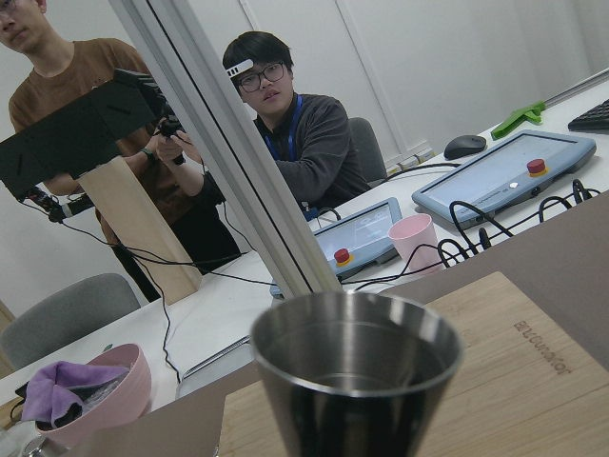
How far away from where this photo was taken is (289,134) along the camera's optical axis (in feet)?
4.129

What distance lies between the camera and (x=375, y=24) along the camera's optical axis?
86.53 inches

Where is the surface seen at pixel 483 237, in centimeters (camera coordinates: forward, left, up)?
(60.4, -24.4, -0.9)

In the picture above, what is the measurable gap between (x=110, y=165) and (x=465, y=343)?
0.940 meters

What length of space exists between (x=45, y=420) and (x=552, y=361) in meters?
0.734

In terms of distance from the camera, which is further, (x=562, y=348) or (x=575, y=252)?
(x=575, y=252)

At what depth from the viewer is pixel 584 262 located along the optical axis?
1.429ft

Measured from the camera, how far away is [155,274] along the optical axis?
1.141 m

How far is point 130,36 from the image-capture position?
401 millimetres

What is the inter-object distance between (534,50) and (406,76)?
65.1 centimetres

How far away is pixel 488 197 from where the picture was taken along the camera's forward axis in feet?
2.610

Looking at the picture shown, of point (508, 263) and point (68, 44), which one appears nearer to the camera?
point (508, 263)

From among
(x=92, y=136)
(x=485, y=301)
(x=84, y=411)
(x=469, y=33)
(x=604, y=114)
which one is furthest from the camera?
(x=469, y=33)

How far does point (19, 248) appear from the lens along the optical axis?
237.7 cm

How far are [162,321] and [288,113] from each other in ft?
2.138

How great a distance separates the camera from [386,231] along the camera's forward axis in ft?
2.866

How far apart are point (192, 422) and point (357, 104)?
206.2 cm

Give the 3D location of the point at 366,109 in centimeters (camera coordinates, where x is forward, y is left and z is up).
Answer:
(234.4, -32.7, 64.6)

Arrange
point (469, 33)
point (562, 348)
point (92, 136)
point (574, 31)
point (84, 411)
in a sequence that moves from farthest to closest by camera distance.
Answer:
1. point (469, 33)
2. point (574, 31)
3. point (92, 136)
4. point (84, 411)
5. point (562, 348)

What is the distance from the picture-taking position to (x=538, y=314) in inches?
15.11

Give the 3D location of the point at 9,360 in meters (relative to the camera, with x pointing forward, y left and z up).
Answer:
(1.324, 0.887, -0.389)

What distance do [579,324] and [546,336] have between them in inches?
1.58

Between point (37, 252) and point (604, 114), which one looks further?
point (37, 252)
